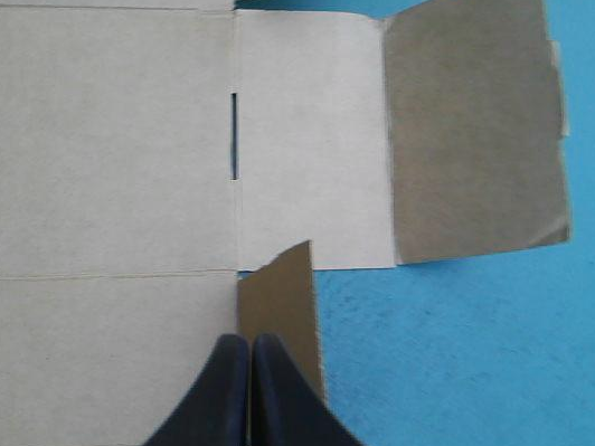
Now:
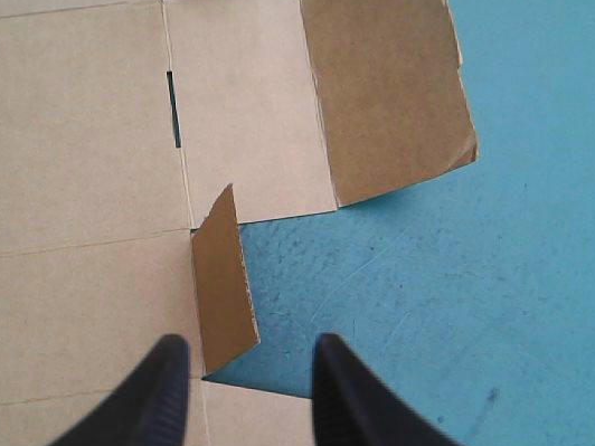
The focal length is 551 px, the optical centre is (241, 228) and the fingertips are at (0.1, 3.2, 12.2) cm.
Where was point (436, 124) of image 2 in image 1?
[525, 195]
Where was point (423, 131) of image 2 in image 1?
[508, 199]
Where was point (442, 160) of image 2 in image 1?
[526, 234]
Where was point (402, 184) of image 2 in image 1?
[475, 252]
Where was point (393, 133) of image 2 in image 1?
[472, 196]
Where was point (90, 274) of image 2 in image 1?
[124, 310]
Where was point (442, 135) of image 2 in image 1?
[530, 208]
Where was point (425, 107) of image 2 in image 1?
[515, 175]
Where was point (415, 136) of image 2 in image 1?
[498, 204]
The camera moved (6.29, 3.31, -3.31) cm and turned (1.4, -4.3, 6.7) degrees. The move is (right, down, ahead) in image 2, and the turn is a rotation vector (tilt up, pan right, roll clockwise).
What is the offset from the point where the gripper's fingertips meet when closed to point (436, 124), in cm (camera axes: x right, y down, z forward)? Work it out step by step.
In image 1: (525, 195)
Lens distortion: small
Corrected for the turn = (525, 195) rotated by (-1.4, 4.3, -6.7) degrees = (573, 171)
Disparity in x = 573 − 436 = 137 px
Pixels from centre = 573 − 241 = 332 px
Depth = (focal length × move right − pixels from centre × move ahead) ÷ disparity = (551 × 6.29 − 332 × (-3.31)) ÷ 137 = (3465.79 − (-1098.92)) ÷ 137 = 4564.71 ÷ 137 = 33.3 cm
Right of the camera = (x − centre x) × depth ÷ focal length = (436 − 241) × 33.3 ÷ 551 = 11.8 cm
Down from the camera = (y − centre y) × depth ÷ focal length = (124 − 228) × 33.3 ÷ 551 = -6.3 cm
From the fingertips = (right, down, depth) − fingertips = (11.8, -6.3, 33.3) − (0.1, 3.2, 12.2) = (11.7, -9.5, 21.1) cm
Would closing now pinch that exact spot? no
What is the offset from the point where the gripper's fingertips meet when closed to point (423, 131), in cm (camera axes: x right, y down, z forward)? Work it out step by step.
In image 1: (508, 199)
Lens distortion: small
Corrected for the turn = (508, 199) rotated by (-1.4, 4.3, -6.7) degrees = (556, 177)
Disparity in x = 556 − 423 = 133 px
Pixels from centre = 556 − 241 = 315 px
Depth = (focal length × move right − pixels from centre × move ahead) ÷ disparity = (551 × 6.29 − 315 × (-3.31)) ÷ 133 = (3465.79 − (-1042.65)) ÷ 133 = 4508.44 ÷ 133 = 33.9 cm
Right of the camera = (x − centre x) × depth ÷ focal length = (423 − 241) × 33.9 ÷ 551 = 11.2 cm
Down from the camera = (y − centre y) × depth ÷ focal length = (131 − 228) × 33.9 ÷ 551 = -6.0 cm
From the fingertips = (right, down, depth) − fingertips = (11.2, -6.0, 33.9) − (0.1, 3.2, 12.2) = (11.1, -9.2, 21.7) cm
Would closing now pinch that exact spot? no
